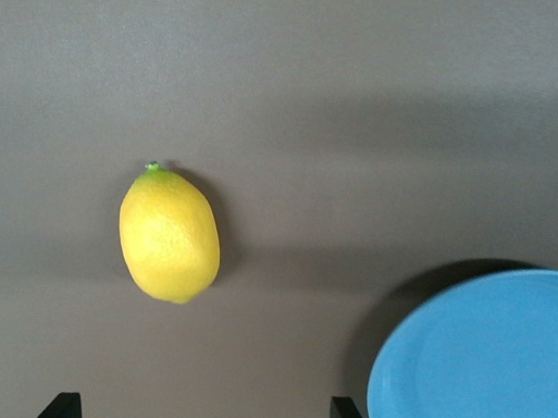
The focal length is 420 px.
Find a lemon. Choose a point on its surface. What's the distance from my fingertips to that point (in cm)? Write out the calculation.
Where the fingertips would meet: at (206, 416), depth ≈ 16.4 cm
Lemon: at (168, 230), depth ≈ 24.9 cm
Forward = object depth - fingertip depth = 24.9 - 16.4 = 8.5 cm
Right of the fingertips ≈ -2.8 cm
Down from the fingertips ≈ -7.8 cm
Distance = sqrt(forward^2 + right^2 + down^2) = sqrt(8.5^2 + (-2.8)^2 + (-7.8)^2) = 11.9 cm
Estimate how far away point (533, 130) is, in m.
0.262
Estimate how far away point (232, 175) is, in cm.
29.0
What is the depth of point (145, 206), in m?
0.252
